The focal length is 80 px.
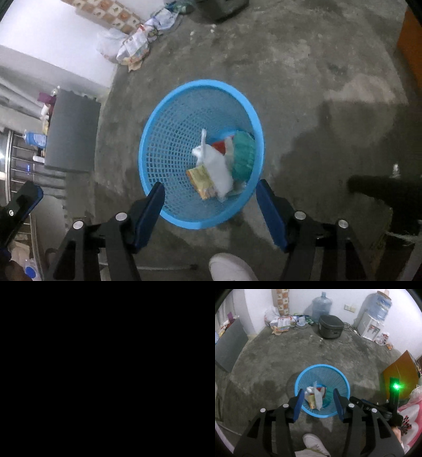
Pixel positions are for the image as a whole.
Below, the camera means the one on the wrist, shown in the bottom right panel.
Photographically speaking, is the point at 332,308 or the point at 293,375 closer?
the point at 293,375

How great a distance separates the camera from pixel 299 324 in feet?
2.85

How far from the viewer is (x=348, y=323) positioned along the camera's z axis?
1.06 metres

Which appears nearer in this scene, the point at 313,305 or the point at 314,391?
the point at 314,391

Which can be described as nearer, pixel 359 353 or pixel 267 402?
pixel 267 402

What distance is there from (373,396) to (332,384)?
448 millimetres

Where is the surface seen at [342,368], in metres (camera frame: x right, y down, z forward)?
(0.200, -0.028, 0.666)

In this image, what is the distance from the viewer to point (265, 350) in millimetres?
668

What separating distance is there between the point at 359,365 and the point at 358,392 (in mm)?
275

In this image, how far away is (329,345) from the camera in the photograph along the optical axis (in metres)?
0.78

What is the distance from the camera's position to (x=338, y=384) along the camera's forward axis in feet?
1.40

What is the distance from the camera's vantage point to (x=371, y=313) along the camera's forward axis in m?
0.67

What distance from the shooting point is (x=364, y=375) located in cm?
66.2

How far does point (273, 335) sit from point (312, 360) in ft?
1.99

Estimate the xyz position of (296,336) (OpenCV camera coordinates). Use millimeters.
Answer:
(-250, -382, 794)

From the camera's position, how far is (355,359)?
73.4cm

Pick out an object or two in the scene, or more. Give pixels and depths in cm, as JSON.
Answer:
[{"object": "blue basket", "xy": [339, 377], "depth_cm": 40.4}]

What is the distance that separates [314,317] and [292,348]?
0.57m
